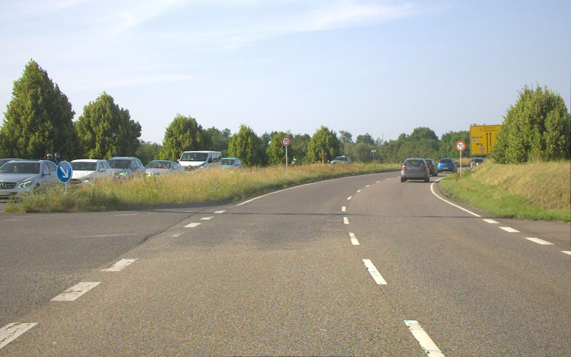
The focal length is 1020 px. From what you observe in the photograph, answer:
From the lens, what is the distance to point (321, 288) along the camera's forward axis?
12162mm

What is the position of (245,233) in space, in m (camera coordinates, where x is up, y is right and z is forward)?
(-1.18, -0.77, 20.74)

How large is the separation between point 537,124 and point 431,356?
54.5 meters

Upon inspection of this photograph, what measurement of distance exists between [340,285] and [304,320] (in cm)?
294

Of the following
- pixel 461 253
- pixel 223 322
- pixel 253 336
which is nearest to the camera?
pixel 253 336

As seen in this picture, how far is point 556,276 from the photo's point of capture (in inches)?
540

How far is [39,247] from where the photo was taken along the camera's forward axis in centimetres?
1723

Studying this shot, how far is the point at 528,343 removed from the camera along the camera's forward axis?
8.72 metres

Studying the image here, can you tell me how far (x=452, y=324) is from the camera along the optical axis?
946 cm

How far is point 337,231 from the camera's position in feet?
71.9

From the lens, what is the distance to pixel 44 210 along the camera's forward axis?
2729cm

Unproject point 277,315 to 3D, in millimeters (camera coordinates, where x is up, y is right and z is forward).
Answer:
(-1381, -60, 10066)

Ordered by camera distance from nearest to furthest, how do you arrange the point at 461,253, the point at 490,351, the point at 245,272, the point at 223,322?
the point at 490,351 → the point at 223,322 → the point at 245,272 → the point at 461,253

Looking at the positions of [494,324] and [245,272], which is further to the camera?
[245,272]

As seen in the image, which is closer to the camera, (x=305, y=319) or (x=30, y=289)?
(x=305, y=319)

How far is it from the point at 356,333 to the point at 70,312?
289 centimetres

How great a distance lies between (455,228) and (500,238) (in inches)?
108

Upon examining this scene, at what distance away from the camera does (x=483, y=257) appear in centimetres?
1631

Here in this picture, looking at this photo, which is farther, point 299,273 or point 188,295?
point 299,273

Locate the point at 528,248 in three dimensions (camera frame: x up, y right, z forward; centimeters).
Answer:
(-132, 438, 1824)

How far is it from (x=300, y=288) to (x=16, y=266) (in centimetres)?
448

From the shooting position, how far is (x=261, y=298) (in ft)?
36.8

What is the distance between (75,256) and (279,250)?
341 cm
